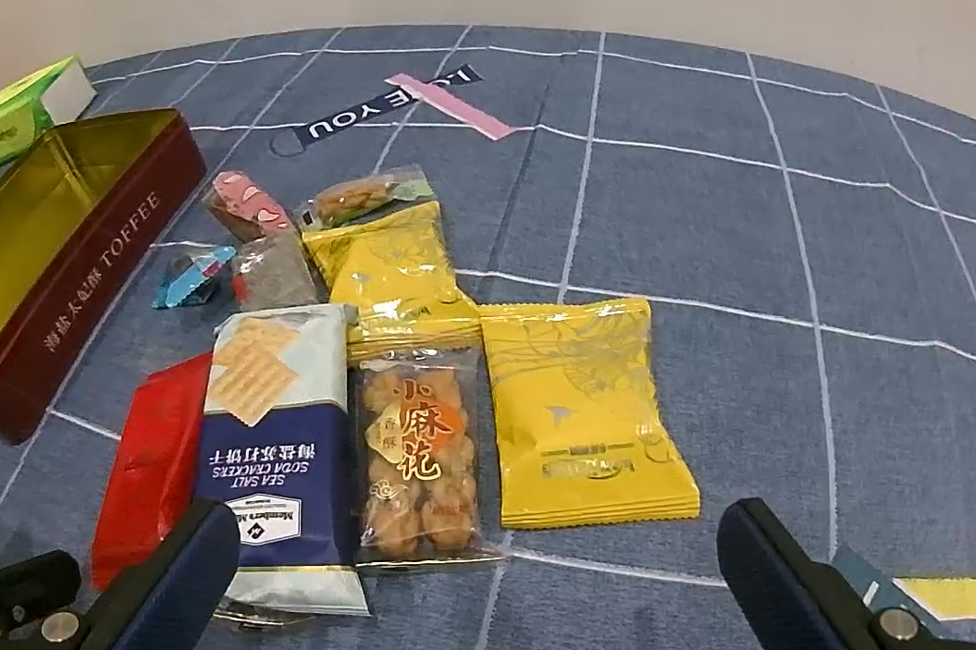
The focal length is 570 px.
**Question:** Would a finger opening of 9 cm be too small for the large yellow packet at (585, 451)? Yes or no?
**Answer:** No

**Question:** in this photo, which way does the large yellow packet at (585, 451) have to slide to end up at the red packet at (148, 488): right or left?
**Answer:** Left

